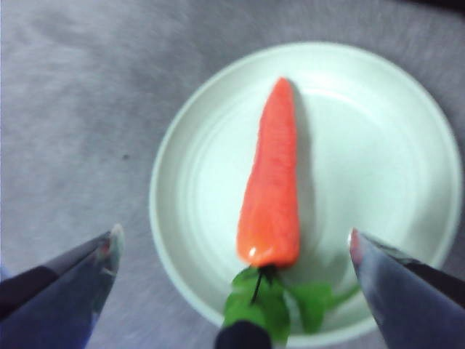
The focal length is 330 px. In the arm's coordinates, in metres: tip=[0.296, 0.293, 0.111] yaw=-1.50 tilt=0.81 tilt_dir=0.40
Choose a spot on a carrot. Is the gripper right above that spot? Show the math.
Carrot: at (267, 241)
Spot straight below the gripper: (283, 264)
Error right in the picture ≈ -0.002 m
Error up in the picture ≈ 0.008 m
Picture right, in the arm's axes = (cos(yaw), sin(yaw)) = (cos(-1.50), sin(-1.50)) = (0.071, -0.997)
Picture up, in the arm's axes = (-sin(yaw), cos(yaw)) = (0.997, 0.071)
Move = error right × picture right + error up × picture up = -0.002 × (0.071, -0.997) + 0.008 × (0.997, 0.071) = (0.008, 0.003) m
Target = tip + move = (0.296, 0.293) + (0.008, 0.003) = (0.304, 0.296) m
Length of the move = √(0.008² + 0.003²) = 0.009 m
Lined up (within 0.02 m)? 0.009 < 0.02, so yes
